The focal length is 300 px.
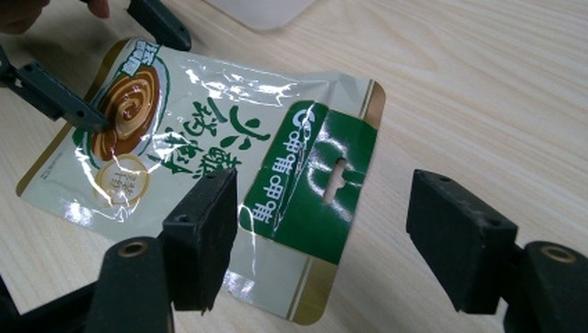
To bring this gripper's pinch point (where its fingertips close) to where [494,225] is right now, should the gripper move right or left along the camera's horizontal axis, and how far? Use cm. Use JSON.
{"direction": "right", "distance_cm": 3.5}

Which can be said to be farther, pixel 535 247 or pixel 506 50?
pixel 506 50

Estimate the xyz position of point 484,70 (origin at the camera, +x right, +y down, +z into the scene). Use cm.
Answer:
(10.8, -5.5, 16.7)

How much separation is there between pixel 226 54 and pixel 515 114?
17.1cm

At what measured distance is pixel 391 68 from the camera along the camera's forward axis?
176 millimetres

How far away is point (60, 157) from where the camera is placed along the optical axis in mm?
176

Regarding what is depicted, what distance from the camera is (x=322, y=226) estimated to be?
0.456ft

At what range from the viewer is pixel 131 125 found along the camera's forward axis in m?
0.167

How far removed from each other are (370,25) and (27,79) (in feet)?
0.623

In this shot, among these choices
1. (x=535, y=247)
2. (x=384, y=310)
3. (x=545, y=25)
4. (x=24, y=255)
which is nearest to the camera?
(x=535, y=247)

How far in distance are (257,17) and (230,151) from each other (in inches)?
4.24

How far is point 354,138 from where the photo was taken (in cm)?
15.4

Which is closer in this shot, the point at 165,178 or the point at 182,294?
the point at 182,294

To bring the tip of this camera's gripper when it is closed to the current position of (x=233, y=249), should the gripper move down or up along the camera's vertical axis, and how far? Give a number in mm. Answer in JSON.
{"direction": "down", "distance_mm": 30}

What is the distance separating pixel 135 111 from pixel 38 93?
0.042m

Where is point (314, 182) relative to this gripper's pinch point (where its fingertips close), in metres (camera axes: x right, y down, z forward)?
(0.001, -0.001, 0.034)

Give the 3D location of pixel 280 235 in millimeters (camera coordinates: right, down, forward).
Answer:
(-6, 31, 139)

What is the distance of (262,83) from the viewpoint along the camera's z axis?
173 mm

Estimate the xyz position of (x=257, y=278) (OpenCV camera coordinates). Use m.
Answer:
(-0.016, 0.049, 0.134)

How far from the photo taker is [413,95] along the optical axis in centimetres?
16.6

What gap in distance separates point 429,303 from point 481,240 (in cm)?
6.9

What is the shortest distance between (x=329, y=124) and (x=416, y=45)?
80 millimetres

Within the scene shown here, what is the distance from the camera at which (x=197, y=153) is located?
0.529 feet

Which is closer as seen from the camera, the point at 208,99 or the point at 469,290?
the point at 469,290

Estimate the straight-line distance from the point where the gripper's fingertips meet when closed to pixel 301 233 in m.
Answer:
0.035

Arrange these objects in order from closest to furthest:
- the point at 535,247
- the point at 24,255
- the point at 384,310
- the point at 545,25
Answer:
1. the point at 535,247
2. the point at 384,310
3. the point at 24,255
4. the point at 545,25

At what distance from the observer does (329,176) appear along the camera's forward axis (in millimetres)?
147
